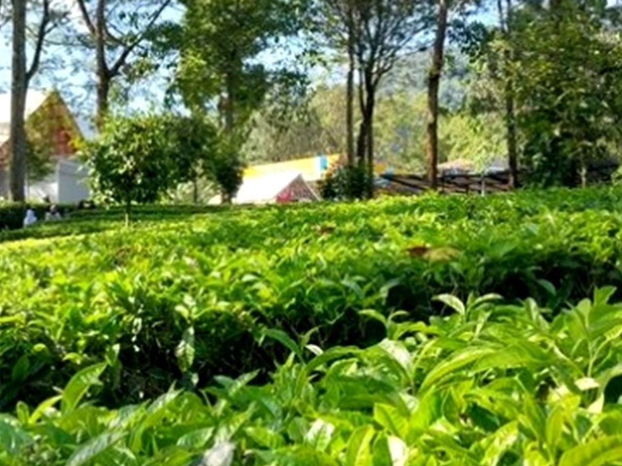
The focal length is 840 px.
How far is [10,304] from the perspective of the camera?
255 cm

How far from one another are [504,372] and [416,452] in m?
0.32

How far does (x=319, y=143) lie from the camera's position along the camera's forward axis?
6350cm

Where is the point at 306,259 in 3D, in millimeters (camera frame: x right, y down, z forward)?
(-17, 96, 3012)

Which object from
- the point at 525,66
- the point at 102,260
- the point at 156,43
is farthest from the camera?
the point at 156,43

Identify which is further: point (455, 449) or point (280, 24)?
point (280, 24)

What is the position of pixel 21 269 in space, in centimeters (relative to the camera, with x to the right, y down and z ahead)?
(-127, 16, 367)

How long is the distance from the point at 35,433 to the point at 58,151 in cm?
3589

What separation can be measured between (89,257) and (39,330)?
1.43m

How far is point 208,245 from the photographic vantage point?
13.8ft

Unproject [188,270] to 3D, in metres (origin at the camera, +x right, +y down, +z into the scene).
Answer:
(-0.43, 0.13, 2.94)

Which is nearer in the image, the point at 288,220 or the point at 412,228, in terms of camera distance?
the point at 412,228

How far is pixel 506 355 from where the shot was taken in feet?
4.05

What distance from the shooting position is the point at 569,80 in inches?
624

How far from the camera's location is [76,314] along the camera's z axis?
94.3 inches

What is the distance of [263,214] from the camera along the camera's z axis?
7.15 meters

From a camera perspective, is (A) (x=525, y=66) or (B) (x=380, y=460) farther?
(A) (x=525, y=66)

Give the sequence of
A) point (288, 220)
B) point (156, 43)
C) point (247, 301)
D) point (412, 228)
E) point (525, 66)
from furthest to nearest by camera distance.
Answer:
point (156, 43) → point (525, 66) → point (288, 220) → point (412, 228) → point (247, 301)

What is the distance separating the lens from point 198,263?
3.16 meters

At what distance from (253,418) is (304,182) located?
3665cm

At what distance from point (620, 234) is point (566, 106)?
12385 mm

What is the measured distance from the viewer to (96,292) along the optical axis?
2612 millimetres

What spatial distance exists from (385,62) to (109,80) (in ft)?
31.2
